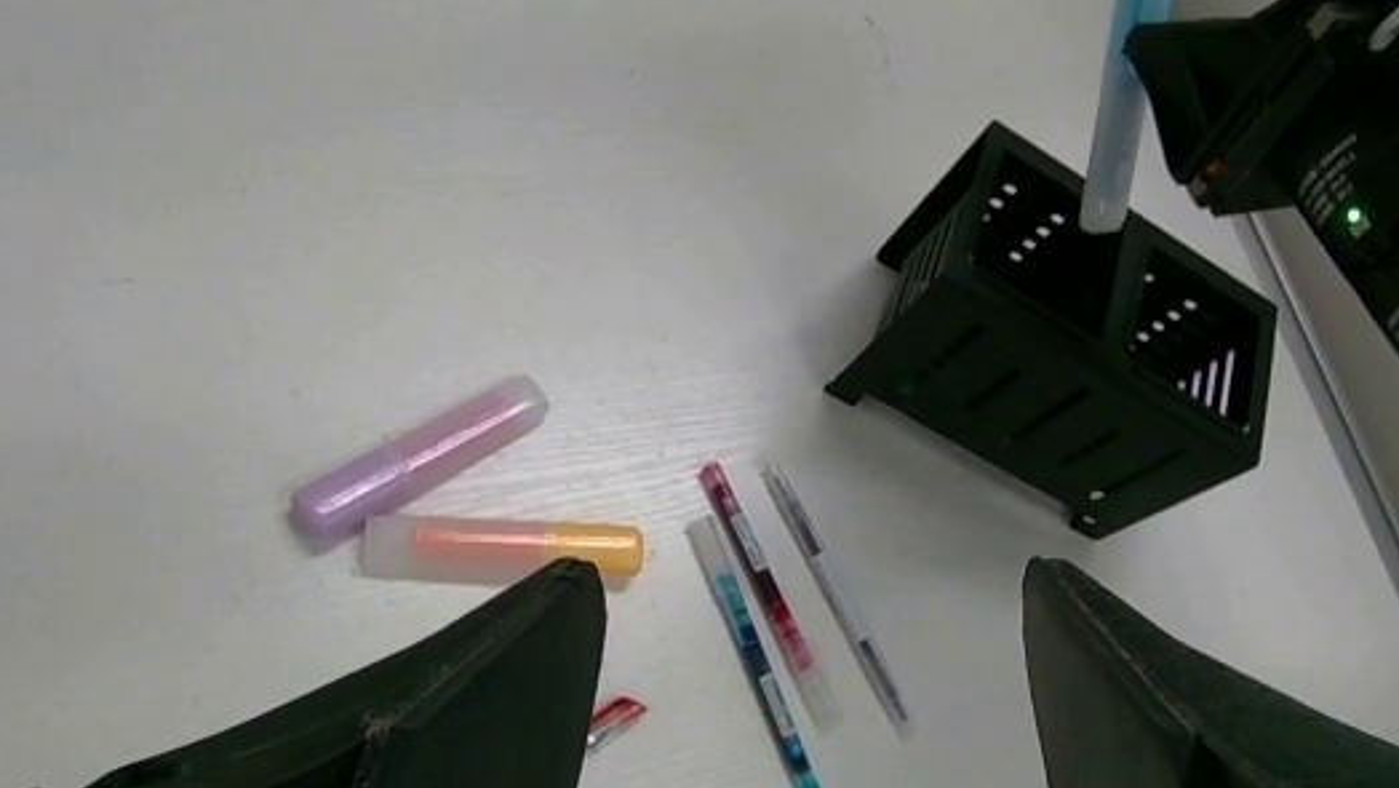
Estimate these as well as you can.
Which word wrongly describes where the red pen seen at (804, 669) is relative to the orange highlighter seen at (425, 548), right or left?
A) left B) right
A
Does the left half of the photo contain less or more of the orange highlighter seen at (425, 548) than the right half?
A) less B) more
B
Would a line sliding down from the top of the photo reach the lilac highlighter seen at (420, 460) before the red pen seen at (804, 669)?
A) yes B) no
A
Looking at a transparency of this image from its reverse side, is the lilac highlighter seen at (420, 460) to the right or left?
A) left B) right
B
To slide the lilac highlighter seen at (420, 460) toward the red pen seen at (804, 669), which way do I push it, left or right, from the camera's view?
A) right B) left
A
